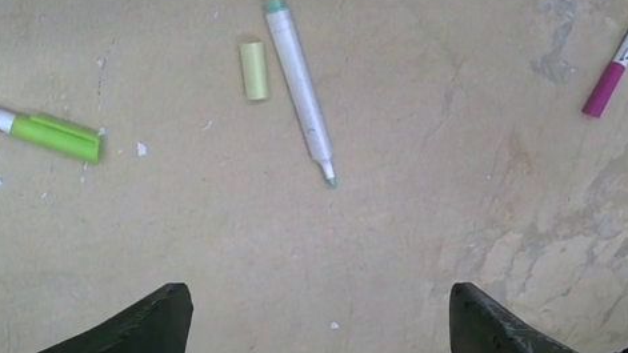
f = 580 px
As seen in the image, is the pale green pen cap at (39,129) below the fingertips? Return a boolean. False
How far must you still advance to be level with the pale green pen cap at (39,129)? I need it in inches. 5.0
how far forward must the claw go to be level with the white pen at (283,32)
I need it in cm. 19.2
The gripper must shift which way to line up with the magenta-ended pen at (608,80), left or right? right
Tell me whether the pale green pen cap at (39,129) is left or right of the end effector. left
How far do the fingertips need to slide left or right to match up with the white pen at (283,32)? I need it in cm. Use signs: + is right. -3.0
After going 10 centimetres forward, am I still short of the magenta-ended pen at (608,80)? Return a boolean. True
